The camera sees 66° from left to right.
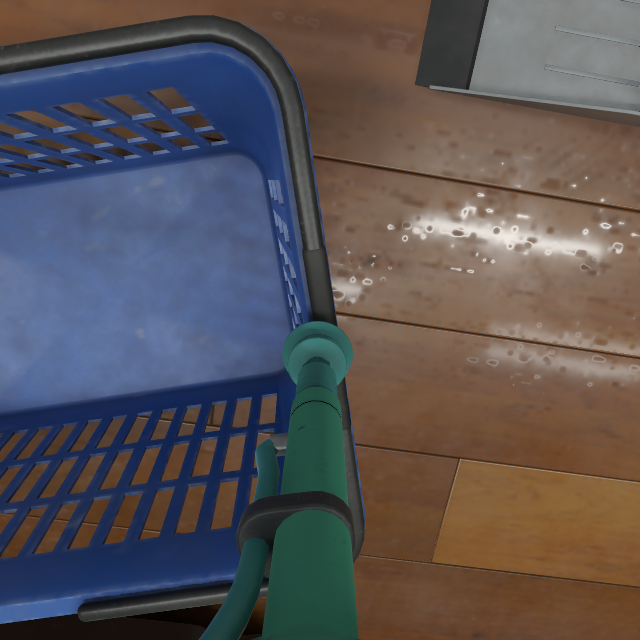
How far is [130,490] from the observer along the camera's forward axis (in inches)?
14.59

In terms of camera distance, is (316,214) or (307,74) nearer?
(316,214)

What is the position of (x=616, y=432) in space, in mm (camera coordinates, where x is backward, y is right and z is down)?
(-530, 318, 121)

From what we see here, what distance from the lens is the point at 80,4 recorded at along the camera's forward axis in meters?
0.405

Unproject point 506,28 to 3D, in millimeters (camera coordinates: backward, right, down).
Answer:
(-412, 155, -243)

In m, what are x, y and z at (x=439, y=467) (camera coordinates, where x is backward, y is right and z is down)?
(-0.538, 0.130, 0.160)

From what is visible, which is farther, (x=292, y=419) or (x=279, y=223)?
(x=279, y=223)

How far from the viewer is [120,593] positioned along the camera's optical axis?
0.961 ft

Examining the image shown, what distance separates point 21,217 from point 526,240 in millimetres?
467

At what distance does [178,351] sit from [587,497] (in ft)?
1.557

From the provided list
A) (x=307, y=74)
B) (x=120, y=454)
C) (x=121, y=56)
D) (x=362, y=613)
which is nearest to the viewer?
(x=121, y=56)

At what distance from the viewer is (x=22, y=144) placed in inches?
12.20

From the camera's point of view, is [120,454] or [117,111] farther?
[120,454]

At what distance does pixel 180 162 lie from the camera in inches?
17.21

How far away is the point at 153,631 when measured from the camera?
1.753 feet

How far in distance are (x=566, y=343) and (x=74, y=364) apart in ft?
1.617

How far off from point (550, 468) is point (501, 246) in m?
0.256

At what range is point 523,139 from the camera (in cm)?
44.2

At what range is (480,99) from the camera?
0.431m

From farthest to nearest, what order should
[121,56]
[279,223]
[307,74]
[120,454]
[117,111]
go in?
[120,454]
[307,74]
[279,223]
[117,111]
[121,56]

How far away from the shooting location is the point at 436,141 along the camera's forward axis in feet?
1.446

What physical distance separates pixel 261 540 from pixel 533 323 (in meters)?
0.443

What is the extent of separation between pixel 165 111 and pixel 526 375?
0.415 metres
